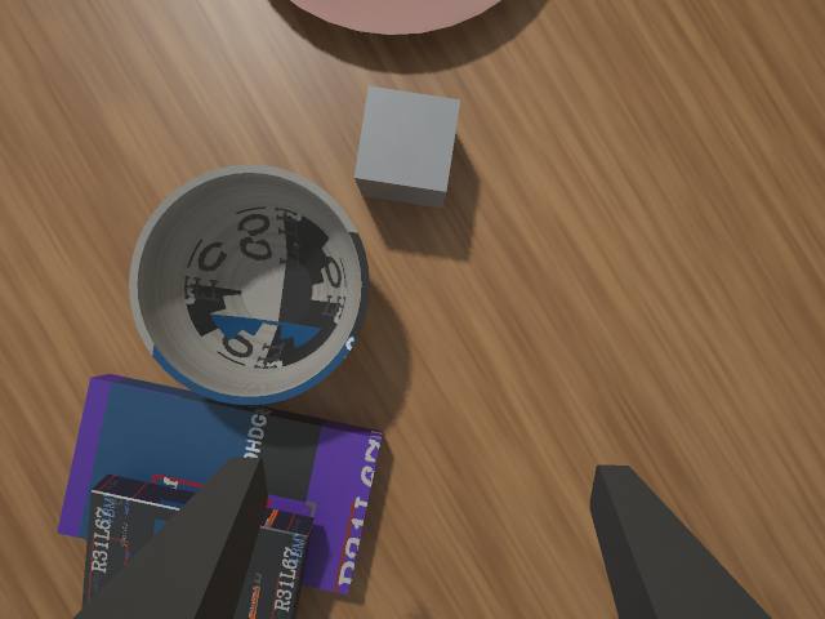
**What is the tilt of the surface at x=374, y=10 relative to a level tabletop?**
17°.

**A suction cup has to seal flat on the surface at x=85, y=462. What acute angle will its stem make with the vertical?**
0°.

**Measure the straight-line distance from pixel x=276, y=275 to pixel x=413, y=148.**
78 mm.

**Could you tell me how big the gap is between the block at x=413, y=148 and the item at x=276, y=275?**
13 mm.

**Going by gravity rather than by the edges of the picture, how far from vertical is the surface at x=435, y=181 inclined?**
90°.

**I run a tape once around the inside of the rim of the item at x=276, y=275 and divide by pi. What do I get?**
77 mm.

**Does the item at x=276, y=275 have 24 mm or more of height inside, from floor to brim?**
Yes.

